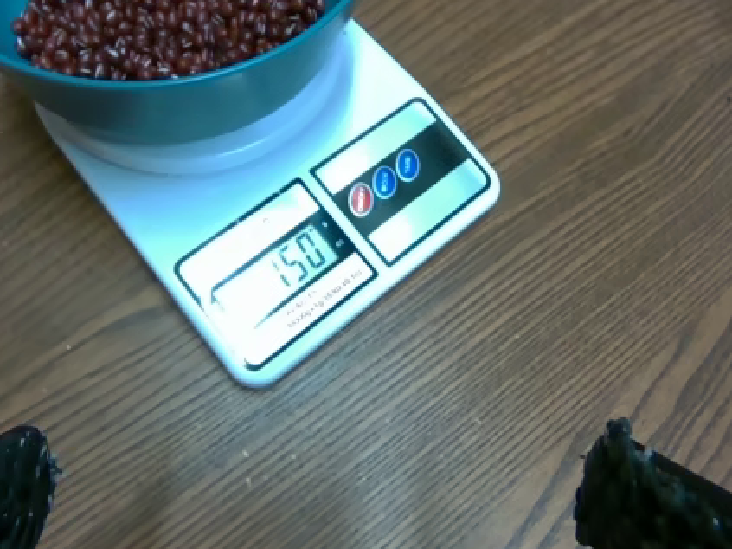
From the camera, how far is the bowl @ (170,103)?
around 17.2 centimetres

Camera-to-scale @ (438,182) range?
around 25.9 centimetres

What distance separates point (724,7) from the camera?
around 34.5 centimetres

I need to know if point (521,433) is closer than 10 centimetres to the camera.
no

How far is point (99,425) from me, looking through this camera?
around 22.1 centimetres

